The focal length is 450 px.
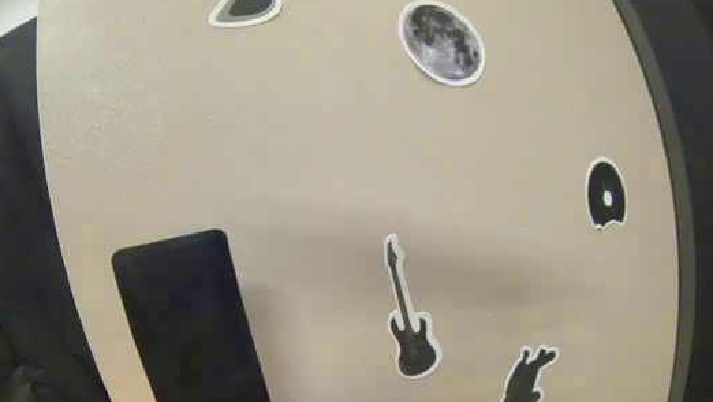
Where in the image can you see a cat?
(522, 387)

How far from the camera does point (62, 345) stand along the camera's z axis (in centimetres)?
80.1

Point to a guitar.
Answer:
(406, 332)

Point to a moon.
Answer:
(443, 43)

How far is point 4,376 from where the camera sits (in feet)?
2.364

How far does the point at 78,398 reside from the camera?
0.796m

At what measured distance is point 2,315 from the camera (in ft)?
2.543

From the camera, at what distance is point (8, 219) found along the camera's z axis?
0.803 meters

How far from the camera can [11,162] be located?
0.817 metres

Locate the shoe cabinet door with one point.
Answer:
(329, 192)

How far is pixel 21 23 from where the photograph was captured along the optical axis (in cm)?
87.5
